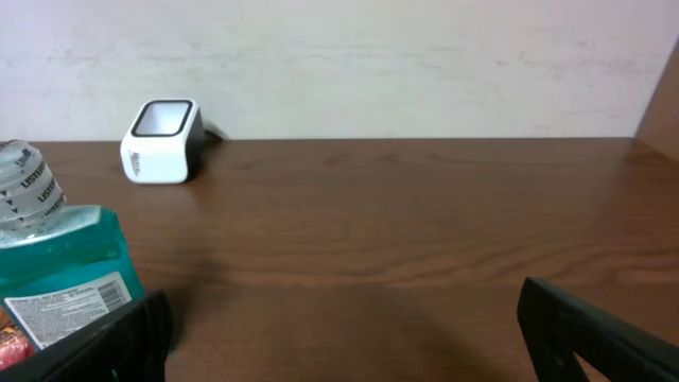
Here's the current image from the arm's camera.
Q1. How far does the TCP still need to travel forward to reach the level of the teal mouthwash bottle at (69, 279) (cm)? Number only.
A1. 7.7

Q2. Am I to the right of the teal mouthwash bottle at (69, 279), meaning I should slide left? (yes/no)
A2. Yes

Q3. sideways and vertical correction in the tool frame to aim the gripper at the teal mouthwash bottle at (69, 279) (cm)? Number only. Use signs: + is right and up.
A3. [-14.7, -5.2]

